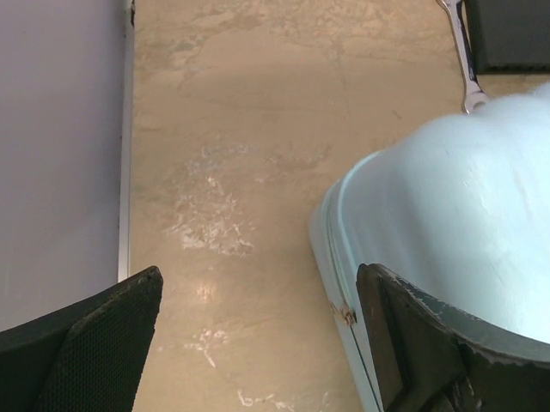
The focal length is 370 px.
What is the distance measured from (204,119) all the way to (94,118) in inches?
4.06

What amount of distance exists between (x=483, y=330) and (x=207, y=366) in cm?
31.5

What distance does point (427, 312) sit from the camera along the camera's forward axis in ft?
0.303

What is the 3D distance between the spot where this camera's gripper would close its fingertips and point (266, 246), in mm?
222

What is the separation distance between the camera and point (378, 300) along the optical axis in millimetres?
123

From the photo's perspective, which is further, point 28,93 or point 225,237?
point 225,237

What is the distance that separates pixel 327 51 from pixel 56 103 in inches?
10.71

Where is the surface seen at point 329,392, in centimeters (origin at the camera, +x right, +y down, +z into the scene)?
(5.2, 18.0, 35.0)

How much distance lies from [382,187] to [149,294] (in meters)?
0.105

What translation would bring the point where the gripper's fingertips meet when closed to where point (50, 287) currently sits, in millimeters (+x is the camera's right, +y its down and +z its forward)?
(-169, 37, 138)

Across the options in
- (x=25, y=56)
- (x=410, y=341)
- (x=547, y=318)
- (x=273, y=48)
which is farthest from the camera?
(x=273, y=48)

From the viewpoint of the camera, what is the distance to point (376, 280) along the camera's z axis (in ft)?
0.411

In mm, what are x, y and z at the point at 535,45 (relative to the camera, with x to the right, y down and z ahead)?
(286, -175, 393)

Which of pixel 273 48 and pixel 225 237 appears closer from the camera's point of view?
pixel 225 237

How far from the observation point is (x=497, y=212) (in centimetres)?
13.2

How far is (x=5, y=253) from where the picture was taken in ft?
0.788

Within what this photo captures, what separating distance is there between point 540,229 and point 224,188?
0.942 feet

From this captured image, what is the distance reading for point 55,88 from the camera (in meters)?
0.298

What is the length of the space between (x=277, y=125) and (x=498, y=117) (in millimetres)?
266

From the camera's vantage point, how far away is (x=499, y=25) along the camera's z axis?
395 millimetres

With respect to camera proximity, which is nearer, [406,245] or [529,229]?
[529,229]

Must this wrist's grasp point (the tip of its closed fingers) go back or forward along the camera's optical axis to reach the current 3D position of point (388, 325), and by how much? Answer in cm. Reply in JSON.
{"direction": "back", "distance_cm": 3.5}

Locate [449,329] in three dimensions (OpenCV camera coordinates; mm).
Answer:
(39, 28, 81)

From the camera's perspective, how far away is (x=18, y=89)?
256 mm

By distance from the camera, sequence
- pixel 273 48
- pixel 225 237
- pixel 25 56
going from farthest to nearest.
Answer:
pixel 273 48
pixel 225 237
pixel 25 56

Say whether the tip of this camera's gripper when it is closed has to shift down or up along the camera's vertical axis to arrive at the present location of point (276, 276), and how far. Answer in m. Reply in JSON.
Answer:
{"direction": "down", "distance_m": 0.045}

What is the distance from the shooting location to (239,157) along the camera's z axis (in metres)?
0.383
